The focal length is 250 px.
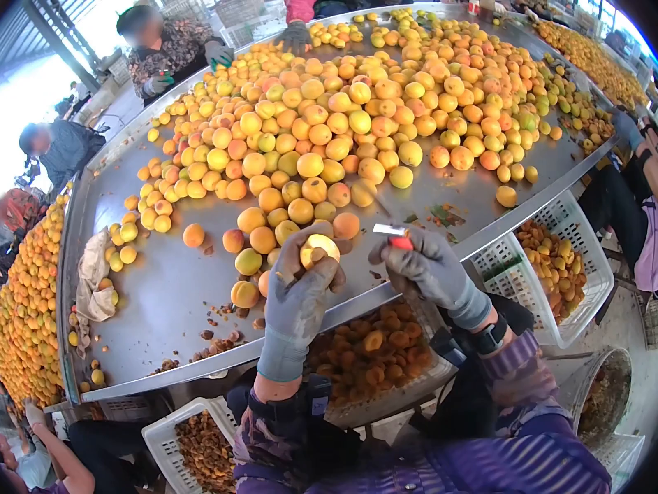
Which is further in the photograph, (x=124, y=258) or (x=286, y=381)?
(x=124, y=258)

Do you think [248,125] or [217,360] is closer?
[217,360]

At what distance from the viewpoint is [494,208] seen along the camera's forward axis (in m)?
0.41

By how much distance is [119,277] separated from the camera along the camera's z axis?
50.7 centimetres

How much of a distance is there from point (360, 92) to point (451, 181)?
24.0cm

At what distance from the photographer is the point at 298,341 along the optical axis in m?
0.24

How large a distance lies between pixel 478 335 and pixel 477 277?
0.56 m

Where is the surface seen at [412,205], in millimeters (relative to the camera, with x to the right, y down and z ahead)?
(154, -76, 446)

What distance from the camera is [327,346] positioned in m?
0.67

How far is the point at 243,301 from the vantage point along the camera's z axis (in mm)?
385

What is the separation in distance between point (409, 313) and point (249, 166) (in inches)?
20.67

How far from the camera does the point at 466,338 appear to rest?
10.33 inches

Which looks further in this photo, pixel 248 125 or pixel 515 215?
pixel 248 125

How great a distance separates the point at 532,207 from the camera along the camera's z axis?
0.33 m

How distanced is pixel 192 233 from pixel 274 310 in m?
0.32

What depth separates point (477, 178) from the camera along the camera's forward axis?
0.43 metres

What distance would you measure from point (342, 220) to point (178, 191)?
0.40 meters

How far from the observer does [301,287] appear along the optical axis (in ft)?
0.79

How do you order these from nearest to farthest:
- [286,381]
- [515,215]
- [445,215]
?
1. [286,381]
2. [515,215]
3. [445,215]

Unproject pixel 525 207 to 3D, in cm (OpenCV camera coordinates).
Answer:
(34.0, -7.0, 33.3)

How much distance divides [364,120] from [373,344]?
1.401ft

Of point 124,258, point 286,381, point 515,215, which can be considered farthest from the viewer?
point 124,258

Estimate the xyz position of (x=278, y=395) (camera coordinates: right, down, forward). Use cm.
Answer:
(-5.5, 16.8, 24.5)
